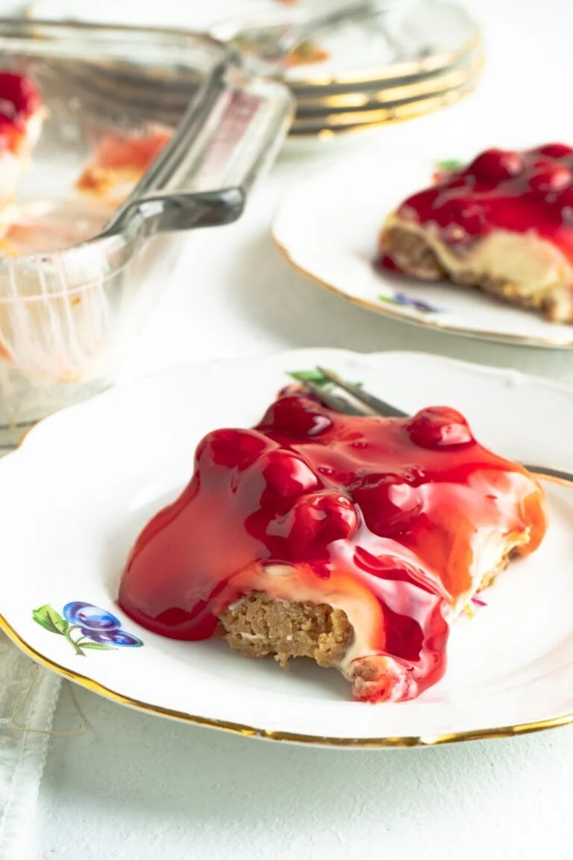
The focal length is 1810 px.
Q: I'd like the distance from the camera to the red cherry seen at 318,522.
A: 42.1 cm
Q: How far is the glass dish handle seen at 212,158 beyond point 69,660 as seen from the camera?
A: 17.0 cm
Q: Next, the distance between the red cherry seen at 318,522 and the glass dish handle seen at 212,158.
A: 19.6 cm
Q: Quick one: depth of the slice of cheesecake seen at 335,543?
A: 42.2 cm
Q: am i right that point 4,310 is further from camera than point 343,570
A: Yes
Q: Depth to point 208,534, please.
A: 43.7 cm
